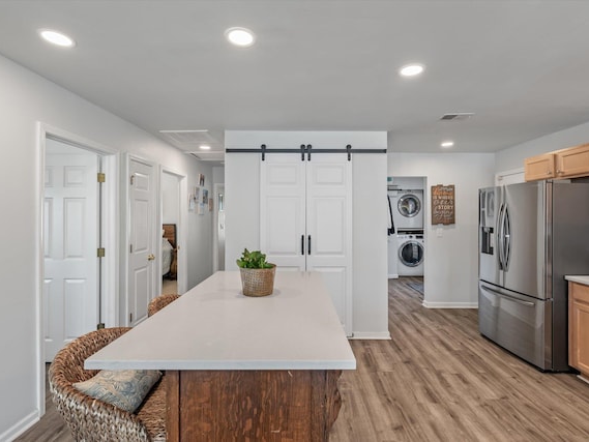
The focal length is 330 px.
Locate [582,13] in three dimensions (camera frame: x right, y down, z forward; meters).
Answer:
(1.40, -1.01, 1.65)

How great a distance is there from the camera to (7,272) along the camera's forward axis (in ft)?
6.66

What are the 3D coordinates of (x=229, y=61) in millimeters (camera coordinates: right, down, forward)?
(-421, -1025, 2125)

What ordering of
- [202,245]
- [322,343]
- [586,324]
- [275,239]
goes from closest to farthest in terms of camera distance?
[322,343], [586,324], [275,239], [202,245]

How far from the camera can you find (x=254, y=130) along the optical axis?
3.82 meters

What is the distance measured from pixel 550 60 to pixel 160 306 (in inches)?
111

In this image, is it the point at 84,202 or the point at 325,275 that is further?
the point at 325,275

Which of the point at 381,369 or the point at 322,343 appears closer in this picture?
the point at 322,343

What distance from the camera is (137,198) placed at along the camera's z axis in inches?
143

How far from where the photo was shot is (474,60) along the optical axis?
6.98 ft

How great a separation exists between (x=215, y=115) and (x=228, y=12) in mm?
1716

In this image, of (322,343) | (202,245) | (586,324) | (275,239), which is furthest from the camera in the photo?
(202,245)

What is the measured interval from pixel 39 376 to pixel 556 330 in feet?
13.6

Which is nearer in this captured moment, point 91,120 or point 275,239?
point 91,120

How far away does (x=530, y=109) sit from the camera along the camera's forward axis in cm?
311

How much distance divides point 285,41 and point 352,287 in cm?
275

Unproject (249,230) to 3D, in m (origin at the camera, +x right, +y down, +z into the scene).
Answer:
(-0.52, 0.11, 3.83)

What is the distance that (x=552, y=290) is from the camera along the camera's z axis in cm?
301

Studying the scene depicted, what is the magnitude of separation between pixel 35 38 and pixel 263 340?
6.79 feet

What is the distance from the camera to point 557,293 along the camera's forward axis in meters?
3.01

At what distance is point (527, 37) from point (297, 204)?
2.46m

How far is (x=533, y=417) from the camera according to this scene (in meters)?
2.33

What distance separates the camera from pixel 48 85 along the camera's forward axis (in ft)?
7.77
